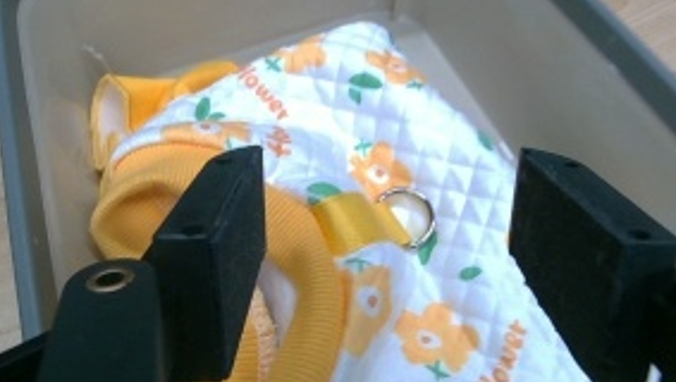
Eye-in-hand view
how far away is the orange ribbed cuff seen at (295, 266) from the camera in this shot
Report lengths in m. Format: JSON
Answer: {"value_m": 0.162}
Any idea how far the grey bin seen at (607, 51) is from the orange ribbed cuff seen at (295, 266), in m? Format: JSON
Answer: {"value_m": 0.127}
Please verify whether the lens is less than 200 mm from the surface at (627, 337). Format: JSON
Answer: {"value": true}
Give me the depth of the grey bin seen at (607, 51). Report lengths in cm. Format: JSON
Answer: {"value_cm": 17.2}
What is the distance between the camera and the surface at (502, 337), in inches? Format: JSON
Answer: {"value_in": 6.9}
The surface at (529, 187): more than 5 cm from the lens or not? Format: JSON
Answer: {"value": true}
